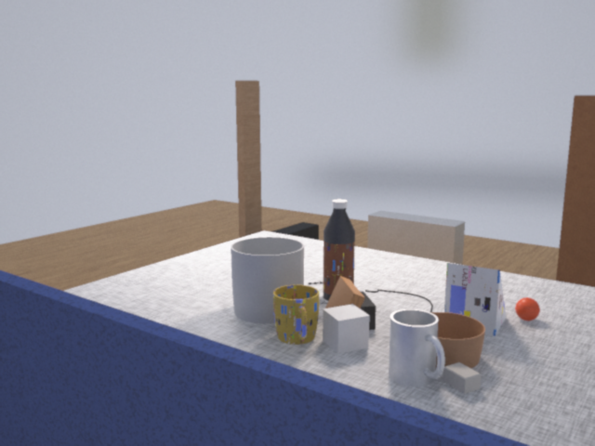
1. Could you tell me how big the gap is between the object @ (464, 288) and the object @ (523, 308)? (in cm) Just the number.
2
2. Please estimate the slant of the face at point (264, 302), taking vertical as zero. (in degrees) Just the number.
2
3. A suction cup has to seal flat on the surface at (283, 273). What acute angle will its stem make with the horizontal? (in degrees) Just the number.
0
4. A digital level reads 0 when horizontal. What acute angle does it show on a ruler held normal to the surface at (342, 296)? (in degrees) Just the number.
25
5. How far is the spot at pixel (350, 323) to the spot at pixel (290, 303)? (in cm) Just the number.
10
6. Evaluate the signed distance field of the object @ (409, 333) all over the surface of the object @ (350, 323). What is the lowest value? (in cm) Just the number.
8
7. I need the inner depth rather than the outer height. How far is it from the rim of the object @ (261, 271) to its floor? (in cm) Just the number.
13
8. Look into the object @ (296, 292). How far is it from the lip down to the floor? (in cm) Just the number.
8
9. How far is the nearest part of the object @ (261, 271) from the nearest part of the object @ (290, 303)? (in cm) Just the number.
3
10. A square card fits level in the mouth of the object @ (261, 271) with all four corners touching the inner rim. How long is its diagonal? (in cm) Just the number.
13
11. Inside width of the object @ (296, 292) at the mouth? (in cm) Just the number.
7
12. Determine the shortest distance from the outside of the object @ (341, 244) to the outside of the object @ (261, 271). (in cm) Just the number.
6
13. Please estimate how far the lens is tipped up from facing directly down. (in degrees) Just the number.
77
